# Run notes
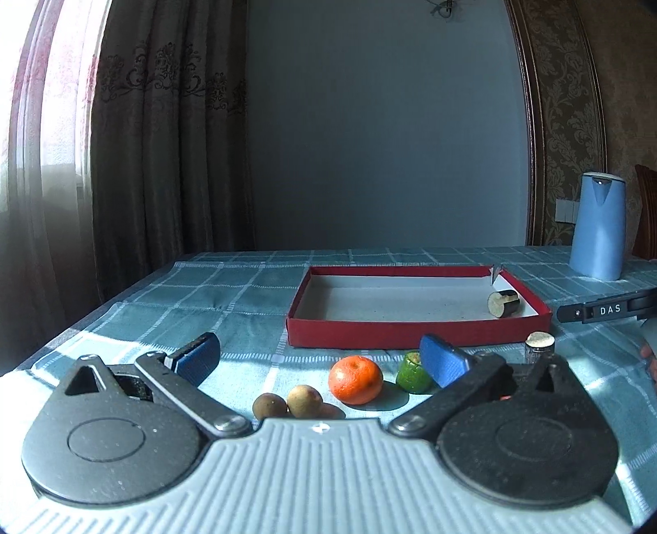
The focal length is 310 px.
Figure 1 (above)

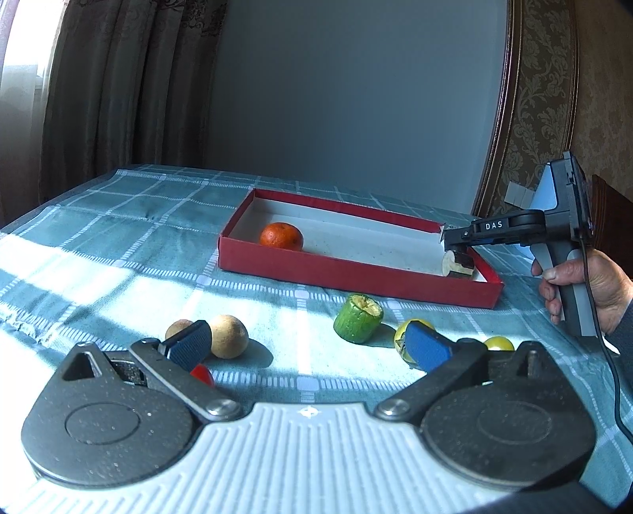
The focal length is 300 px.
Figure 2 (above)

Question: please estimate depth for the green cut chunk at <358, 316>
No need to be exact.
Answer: 21 centimeters

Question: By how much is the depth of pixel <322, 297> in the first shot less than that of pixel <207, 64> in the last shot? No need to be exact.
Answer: 62 centimeters

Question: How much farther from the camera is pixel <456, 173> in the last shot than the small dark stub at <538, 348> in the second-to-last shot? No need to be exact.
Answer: 88 centimeters

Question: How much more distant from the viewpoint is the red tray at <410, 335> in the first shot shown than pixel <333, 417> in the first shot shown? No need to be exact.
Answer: 8 centimeters

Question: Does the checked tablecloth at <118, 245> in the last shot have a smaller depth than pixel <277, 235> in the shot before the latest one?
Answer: yes

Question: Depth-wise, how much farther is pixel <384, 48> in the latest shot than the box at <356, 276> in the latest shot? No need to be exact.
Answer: 70 centimeters

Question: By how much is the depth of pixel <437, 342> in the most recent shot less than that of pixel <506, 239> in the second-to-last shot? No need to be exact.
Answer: 101 centimeters

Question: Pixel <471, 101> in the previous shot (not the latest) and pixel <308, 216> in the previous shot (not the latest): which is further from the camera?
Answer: pixel <308, 216> in the previous shot (not the latest)

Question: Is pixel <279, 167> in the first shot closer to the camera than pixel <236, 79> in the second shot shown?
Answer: no

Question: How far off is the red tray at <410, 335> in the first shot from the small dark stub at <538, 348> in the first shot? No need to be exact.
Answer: 13 centimeters

